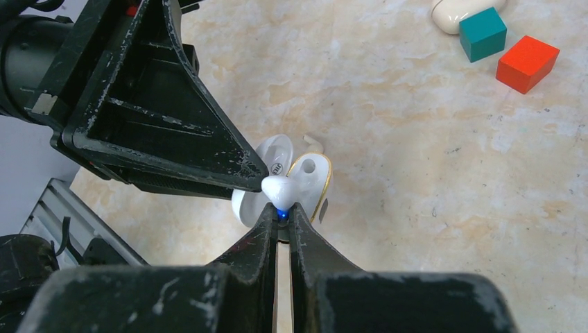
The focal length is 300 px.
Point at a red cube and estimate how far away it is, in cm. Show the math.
Pixel: (525, 64)
Endpoints: (504, 53), (547, 74)
Apparent size = sqrt((547 - 504)^2 + (74 - 53)^2) = 48 px
True size: about 3.3 cm
Distance from the camera = focal length * true size / apparent size = 300 * 3.3 / 48 = 20.6 cm
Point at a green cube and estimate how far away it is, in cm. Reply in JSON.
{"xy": [482, 28], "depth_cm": 22.9}
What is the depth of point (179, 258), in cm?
33.1
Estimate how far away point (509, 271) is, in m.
0.20
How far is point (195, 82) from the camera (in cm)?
14.8
